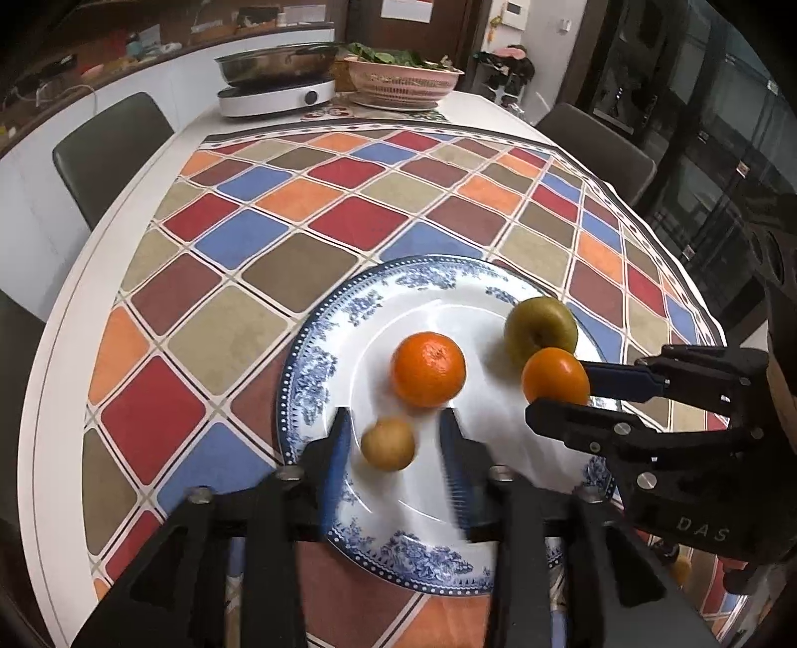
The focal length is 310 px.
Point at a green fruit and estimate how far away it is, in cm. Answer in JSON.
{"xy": [541, 322], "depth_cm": 16.1}
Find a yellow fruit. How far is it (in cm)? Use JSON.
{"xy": [388, 441], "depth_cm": 11.2}
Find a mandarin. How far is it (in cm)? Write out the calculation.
Pixel: (427, 365)
Opposite edges: (427, 331), (427, 407)
Size in pixels = 407 − 331 = 76 px
True size ≈ 3.9 cm
Distance = focal length × true size ÷ size in pixels = 310 × 3.9 ÷ 76 = 15.9 cm
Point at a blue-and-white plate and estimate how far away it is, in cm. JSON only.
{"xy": [397, 527], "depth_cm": 12.6}
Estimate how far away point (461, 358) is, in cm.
15.6
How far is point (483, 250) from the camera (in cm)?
25.6
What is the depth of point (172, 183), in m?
0.284
